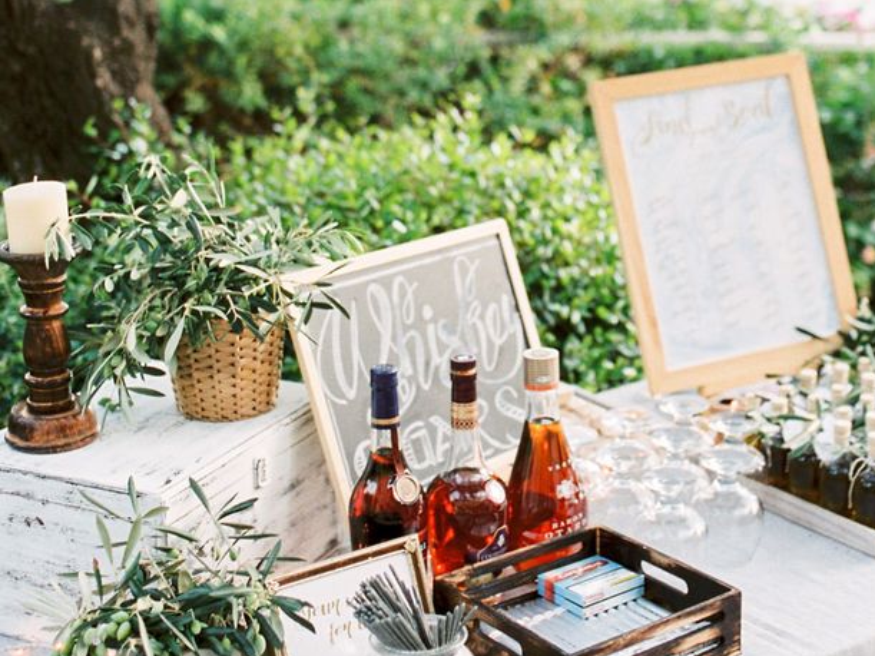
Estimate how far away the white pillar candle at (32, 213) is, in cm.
142.8
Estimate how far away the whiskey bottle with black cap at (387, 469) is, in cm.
142.8
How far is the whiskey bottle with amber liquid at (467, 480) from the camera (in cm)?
146.3
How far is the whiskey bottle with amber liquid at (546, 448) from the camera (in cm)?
153.6
